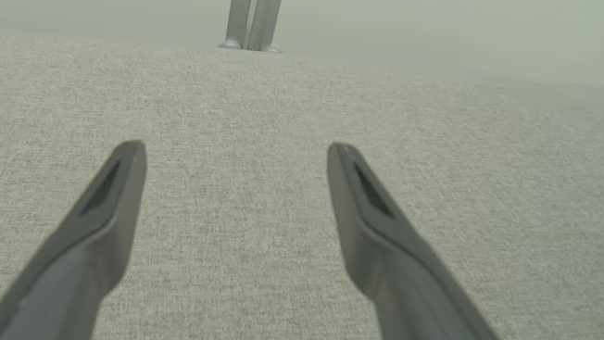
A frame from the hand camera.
<question>Which object lies further away from the lens, the point at <12, 123> or the point at <478, 200>?</question>
<answer>the point at <478, 200></answer>
<question>Can you tell how much farther the camera is from the point at <267, 5> than from the point at <393, 279>? [centimetres]</question>
<answer>approximately 62.8 centimetres</answer>
<question>How far away does the point at <84, 162> sit from the point where this was shot? [centimetres]</question>
<answer>approximately 23.9 centimetres</answer>
<question>Any idea how far the point at <267, 5> is from the point at <84, 162>? [centimetres]</question>
<answer>approximately 54.1 centimetres</answer>
<question>Tell me how far into the scene the point at <56, 160> sits, measured from the camera. [centimetres]</question>
<answer>approximately 23.4 centimetres</answer>
